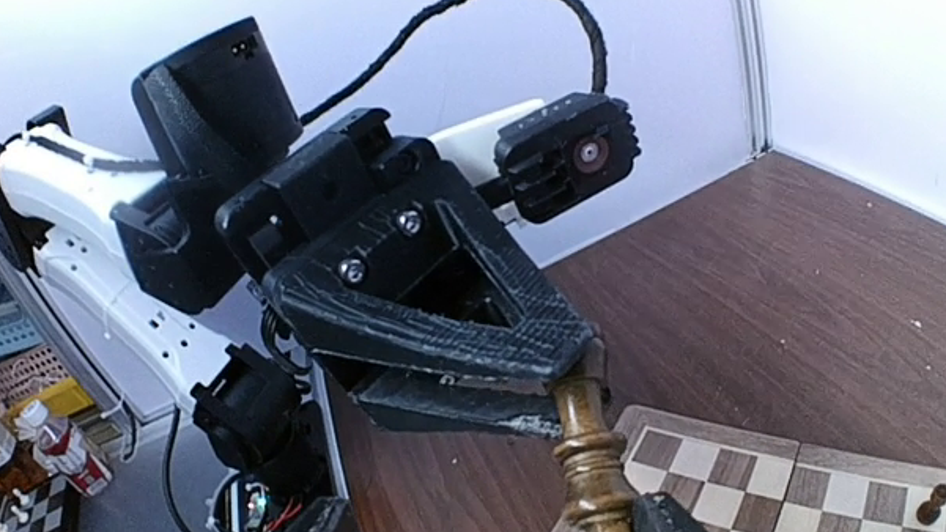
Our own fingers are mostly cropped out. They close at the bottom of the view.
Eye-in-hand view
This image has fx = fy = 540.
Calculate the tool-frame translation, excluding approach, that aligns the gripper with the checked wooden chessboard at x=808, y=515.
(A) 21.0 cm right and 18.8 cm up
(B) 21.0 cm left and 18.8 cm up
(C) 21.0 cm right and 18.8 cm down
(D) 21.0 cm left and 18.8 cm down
C
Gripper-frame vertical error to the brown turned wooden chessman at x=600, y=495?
0.9 cm up
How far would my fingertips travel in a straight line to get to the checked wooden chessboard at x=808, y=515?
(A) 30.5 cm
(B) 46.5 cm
A
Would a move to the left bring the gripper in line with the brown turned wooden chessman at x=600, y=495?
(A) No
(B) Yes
A
